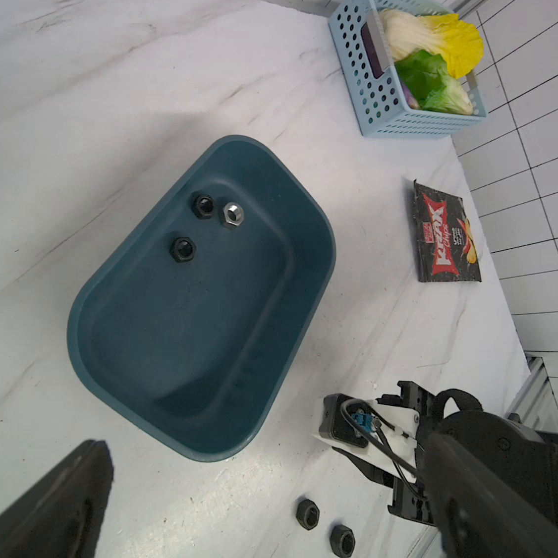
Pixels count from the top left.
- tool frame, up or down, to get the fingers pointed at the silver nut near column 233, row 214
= down
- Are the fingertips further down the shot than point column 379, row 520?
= Nope
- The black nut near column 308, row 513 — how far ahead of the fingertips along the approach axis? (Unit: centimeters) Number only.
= 13.3
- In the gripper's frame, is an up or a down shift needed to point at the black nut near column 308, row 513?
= down
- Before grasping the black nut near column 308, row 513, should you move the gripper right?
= Yep
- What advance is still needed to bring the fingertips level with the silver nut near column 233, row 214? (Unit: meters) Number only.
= 0.280
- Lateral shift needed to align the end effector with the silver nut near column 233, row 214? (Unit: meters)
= left by 0.025
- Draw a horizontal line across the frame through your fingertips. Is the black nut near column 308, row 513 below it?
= Yep
